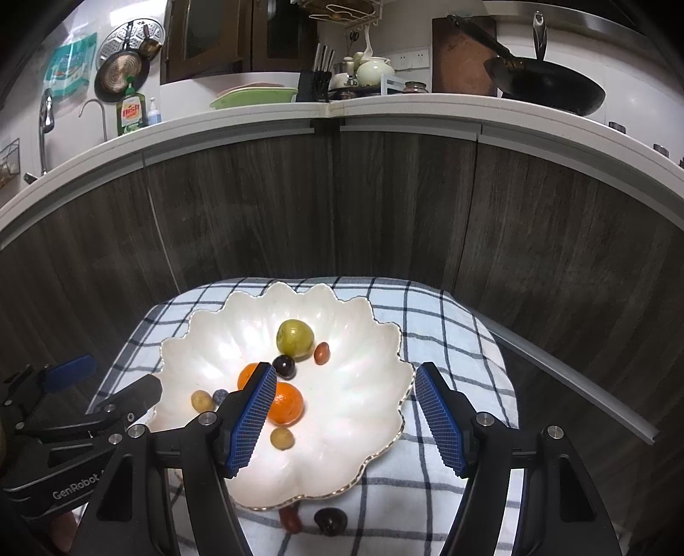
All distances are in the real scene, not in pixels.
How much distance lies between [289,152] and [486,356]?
0.573m

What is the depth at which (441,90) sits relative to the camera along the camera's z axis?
0.732m

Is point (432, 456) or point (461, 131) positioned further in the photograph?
point (461, 131)

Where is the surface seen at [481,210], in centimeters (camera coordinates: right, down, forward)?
(22.7, -14.0, 38.2)

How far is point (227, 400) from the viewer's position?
0.086 metres

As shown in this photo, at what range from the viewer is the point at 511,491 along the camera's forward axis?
161 millimetres

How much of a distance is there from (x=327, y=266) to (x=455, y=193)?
46.0 centimetres

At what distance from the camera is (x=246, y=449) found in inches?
2.90

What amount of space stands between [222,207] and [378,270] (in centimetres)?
40.0

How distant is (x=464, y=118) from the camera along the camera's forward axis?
316 millimetres

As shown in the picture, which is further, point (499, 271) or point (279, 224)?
point (279, 224)

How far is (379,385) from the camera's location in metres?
0.266

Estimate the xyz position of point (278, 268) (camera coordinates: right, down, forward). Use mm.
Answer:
(-177, -69, 673)

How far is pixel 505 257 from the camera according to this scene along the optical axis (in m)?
0.379

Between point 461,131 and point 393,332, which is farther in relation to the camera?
point 461,131

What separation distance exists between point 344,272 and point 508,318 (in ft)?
1.606

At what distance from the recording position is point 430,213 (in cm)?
46.6

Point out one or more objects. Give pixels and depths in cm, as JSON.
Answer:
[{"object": "red fruit", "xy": [290, 518], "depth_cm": 16.1}, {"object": "white scalloped bowl", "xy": [367, 427], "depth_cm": 23.1}, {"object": "dark fruit", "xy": [329, 519], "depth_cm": 15.6}]
